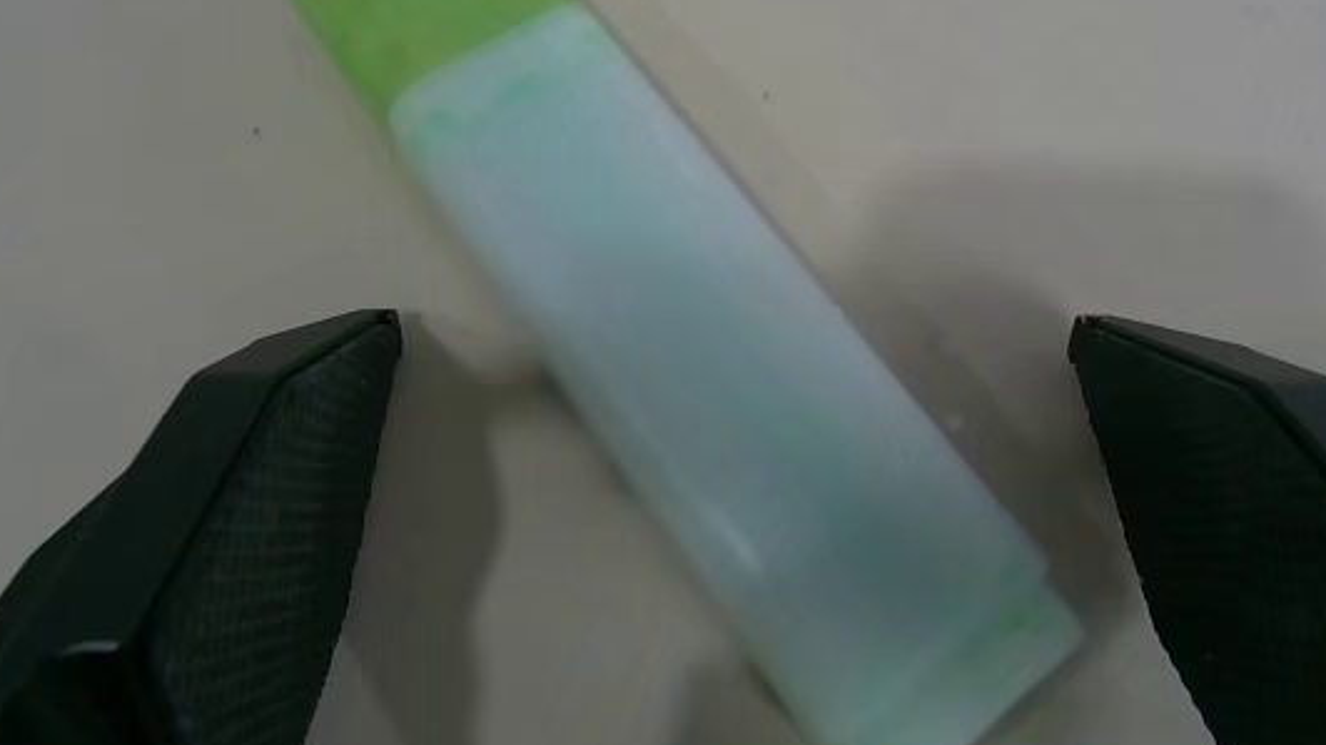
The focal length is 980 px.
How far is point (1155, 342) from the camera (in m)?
0.09
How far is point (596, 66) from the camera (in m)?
0.10
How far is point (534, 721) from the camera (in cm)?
8.9
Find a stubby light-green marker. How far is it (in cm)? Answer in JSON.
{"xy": [876, 581], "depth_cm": 8.1}
